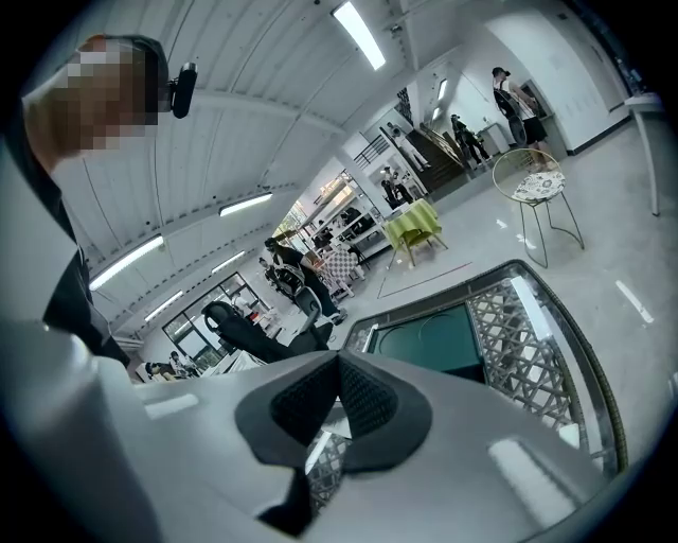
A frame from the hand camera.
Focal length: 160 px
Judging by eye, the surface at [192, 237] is 2.46 m from the camera.
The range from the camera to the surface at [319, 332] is 1.20 m.
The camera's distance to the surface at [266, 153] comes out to 2.22 m.
